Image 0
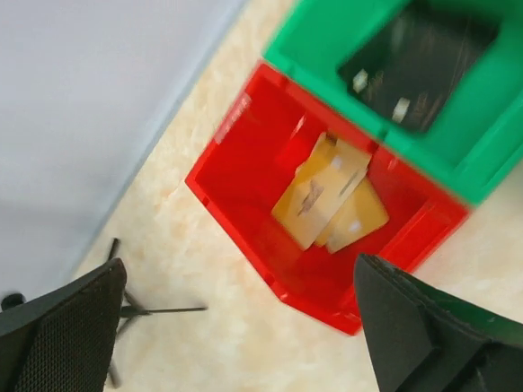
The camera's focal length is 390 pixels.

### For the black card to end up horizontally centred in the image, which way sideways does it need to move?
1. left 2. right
1

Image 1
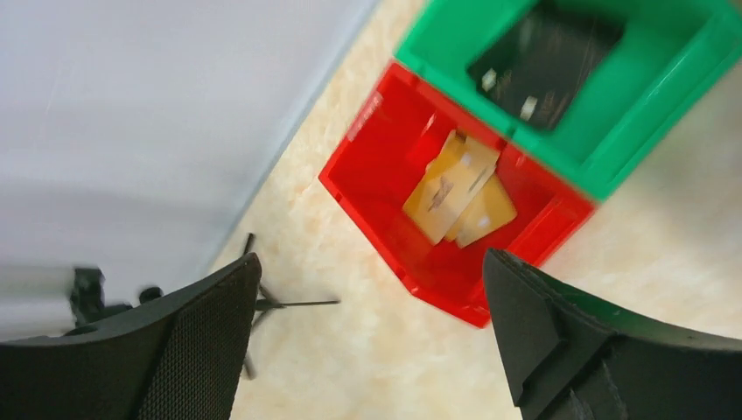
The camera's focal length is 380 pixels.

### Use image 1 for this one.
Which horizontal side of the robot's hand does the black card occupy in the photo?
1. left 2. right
2

